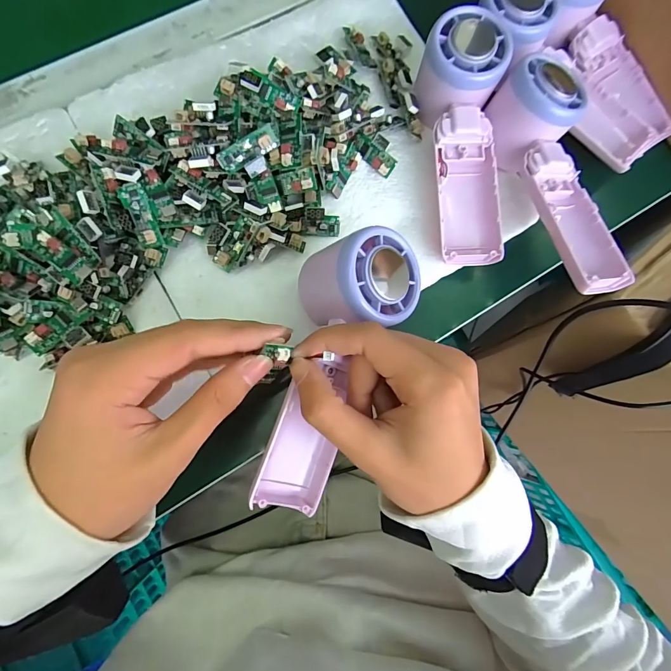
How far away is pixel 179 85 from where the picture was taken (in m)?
0.290

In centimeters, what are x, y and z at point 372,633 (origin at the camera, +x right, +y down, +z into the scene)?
(2.7, 21.8, 28.2)

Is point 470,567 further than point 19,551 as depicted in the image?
Yes

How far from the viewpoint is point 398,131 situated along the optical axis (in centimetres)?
29.3

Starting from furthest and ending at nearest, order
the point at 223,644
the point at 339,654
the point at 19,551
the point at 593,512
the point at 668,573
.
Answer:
the point at 593,512, the point at 668,573, the point at 223,644, the point at 339,654, the point at 19,551

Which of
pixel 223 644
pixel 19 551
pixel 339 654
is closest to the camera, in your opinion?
pixel 19 551

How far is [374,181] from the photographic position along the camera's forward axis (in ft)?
0.943

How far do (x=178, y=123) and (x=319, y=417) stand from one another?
206mm

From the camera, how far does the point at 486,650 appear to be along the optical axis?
29.5 cm

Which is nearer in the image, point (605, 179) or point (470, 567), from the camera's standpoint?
point (470, 567)

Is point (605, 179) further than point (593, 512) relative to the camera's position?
No

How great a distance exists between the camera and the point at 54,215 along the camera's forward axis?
0.742 ft

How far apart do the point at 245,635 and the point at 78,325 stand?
252 mm

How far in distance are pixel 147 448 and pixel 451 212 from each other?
0.764 ft

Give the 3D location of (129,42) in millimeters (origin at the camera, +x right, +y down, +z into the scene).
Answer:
(-163, -232, 305)

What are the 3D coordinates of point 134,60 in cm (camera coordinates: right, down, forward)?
(-15.8, -21.7, 30.4)

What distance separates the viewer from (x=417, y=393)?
17.7 centimetres

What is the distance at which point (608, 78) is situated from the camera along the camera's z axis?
30.9 centimetres

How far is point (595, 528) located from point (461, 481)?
0.496 meters

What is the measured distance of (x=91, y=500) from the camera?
16.7 cm

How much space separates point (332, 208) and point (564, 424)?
0.433 m

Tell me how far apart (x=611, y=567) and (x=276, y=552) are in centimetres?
54.4

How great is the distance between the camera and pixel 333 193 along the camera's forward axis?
277mm
